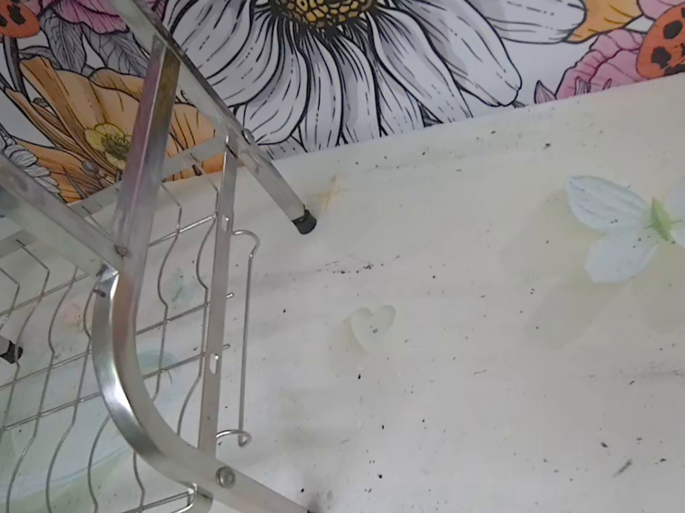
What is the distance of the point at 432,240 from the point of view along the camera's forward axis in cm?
39.2

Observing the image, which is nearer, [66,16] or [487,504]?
[487,504]

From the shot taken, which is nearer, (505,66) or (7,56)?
(505,66)

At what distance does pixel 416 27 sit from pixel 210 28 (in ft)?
0.51

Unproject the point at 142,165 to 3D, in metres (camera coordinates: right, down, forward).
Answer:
(-0.094, -0.037, 0.300)

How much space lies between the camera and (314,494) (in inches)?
12.61

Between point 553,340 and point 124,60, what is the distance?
400 mm

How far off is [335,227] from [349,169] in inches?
2.22

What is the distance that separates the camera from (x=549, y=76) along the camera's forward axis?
420mm

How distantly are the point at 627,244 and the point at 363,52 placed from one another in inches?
9.30

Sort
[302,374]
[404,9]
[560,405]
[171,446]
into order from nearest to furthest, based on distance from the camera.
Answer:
[171,446] < [560,405] < [302,374] < [404,9]

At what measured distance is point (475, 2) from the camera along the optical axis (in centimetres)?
39.8

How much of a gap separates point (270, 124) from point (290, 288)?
0.508ft

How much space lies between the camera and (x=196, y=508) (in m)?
0.25

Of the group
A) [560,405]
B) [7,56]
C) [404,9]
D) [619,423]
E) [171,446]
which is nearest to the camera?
[171,446]

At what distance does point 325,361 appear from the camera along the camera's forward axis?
37.5cm

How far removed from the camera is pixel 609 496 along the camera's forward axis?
240mm

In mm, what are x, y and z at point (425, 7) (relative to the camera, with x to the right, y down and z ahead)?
(60, -152, 410)

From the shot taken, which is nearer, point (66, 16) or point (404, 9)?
point (404, 9)

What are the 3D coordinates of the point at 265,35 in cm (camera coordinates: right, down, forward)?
(-5.2, -14.5, 45.9)

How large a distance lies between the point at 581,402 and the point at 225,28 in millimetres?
357

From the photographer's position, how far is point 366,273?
0.40m

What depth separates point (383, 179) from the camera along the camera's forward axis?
45.3 cm
